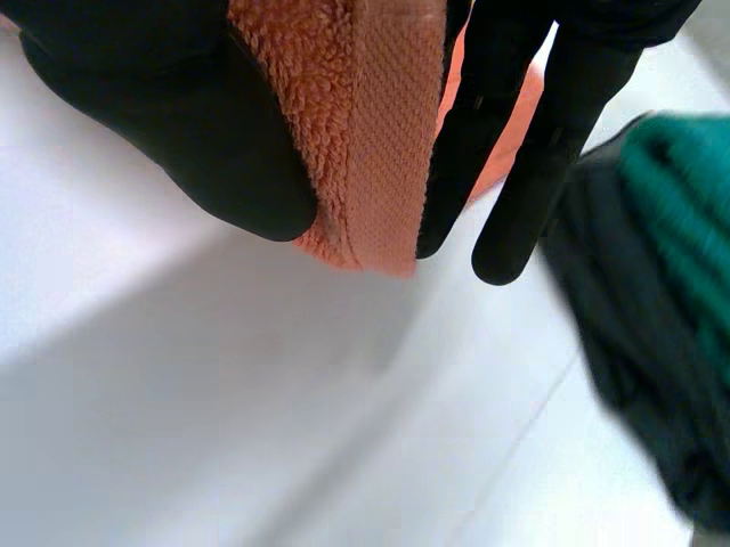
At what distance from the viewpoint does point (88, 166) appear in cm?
18.6

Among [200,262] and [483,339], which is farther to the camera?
[483,339]

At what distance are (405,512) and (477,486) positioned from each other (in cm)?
4.2

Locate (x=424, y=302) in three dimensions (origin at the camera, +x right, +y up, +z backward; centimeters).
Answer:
(3.4, -1.7, -23.9)

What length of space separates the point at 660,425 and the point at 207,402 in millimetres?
227

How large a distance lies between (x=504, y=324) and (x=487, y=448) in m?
0.071

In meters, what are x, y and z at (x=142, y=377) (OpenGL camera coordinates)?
(-0.082, -0.040, -0.166)

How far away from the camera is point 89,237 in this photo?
0.577ft

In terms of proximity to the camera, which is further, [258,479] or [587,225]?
[587,225]

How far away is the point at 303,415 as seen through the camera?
0.618ft

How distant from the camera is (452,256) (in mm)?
259

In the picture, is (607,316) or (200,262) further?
(607,316)

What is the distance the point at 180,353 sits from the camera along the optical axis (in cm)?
17.5

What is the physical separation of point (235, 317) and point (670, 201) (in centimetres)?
21.5

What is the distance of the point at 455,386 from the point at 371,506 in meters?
0.072

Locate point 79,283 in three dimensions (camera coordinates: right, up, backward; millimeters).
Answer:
(-106, -5, -168)

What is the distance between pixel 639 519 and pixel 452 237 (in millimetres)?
191

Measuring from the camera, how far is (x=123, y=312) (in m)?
0.171

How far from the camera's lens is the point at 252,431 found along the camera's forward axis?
0.580 feet

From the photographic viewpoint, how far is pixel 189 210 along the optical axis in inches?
7.83

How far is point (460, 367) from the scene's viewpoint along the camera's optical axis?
23.4 cm
